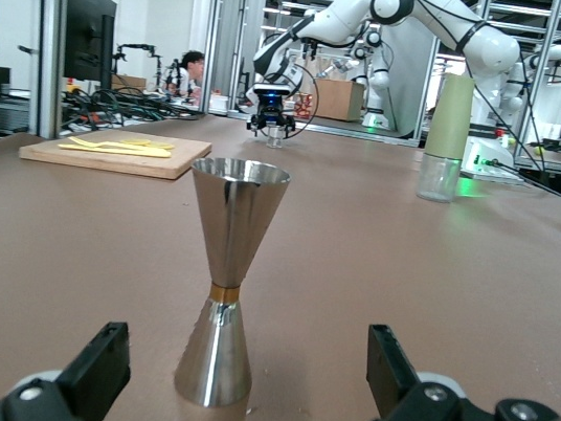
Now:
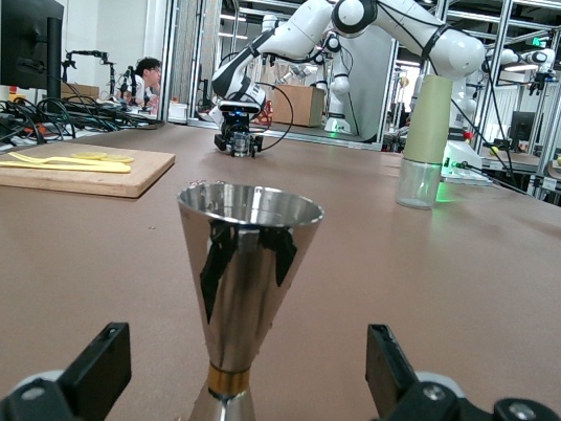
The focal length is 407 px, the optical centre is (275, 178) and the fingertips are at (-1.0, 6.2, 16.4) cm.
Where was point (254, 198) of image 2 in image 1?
[246, 168]
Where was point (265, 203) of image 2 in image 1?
[253, 173]
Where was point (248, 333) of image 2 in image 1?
[237, 257]
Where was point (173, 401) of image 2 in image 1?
[190, 322]
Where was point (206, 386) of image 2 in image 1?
[210, 299]
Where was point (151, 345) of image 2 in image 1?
[178, 288]
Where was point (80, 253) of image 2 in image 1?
[125, 220]
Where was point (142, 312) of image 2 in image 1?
[172, 265]
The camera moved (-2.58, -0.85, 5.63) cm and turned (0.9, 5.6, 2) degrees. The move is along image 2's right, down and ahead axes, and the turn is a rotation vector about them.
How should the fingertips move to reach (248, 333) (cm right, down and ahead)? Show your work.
In image 1: (237, 257)
Lens distortion: small
With the camera's turn undone = (237, 257) rotated by (-0.9, -5.6, -2) degrees = (199, 267)
Disparity in y = 267 − 333 = -66 px
Pixels from centre = 267 − 178 = 89 px
Depth = (focal length × move down − pixels from centre × move ahead) ÷ disparity = (407 × (-0.85) − 89 × 5.63) ÷ (-66) = (-345.95 − 501.07) ÷ (-66) = -847.02 ÷ (-66) = 12.8 cm
Right of the camera = (x − centre x) × depth ÷ focal length = (248 − 275) × 12.8 ÷ 407 = -0.8 cm
Down from the camera = (y − centre y) × depth ÷ focal length = (333 − 178) × 12.8 ÷ 407 = 4.9 cm
Offset = (right, down, depth) − fingertips = (-0.8, 4.9, 12.8) − (-1.0, 6.2, 16.4) = (0.2, -1.3, -3.6) cm
Between the fingers? maybe
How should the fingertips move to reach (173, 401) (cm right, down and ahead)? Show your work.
In image 1: (190, 322)
Lens distortion: small
With the camera's turn undone = (190, 322) rotated by (-0.9, -5.6, -2) degrees = (152, 337)
Disparity in y = 337 − 401 = -64 px
Pixels from centre = 337 − 178 = 159 px
Depth = (focal length × move down − pixels from centre × move ahead) ÷ disparity = (407 × (-0.85) − 159 × 5.63) ÷ (-64) = (-345.95 − 895.17) ÷ (-64) = -1241.12 ÷ (-64) = 19.4 cm
Right of the camera ≈ -4.9 cm
Down from the camera ≈ 10.8 cm
Offset = (right, down, depth) − fingertips = (-4.9, 10.8, 19.4) − (-1.0, 6.2, 16.4) = (-3.9, 4.6, 3.0) cm
Between the fingers? no
